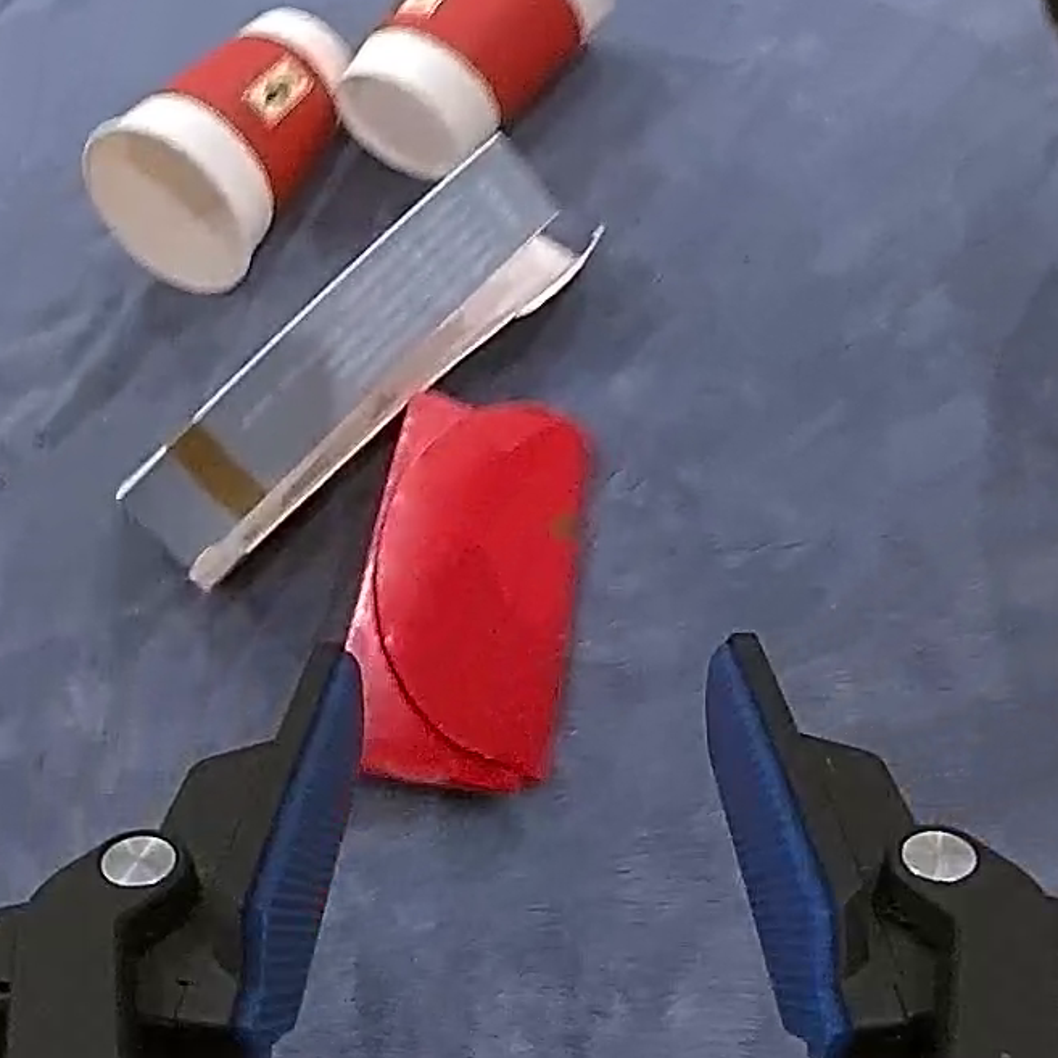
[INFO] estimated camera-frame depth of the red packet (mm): 217
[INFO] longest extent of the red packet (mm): 90
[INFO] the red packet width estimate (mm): 50
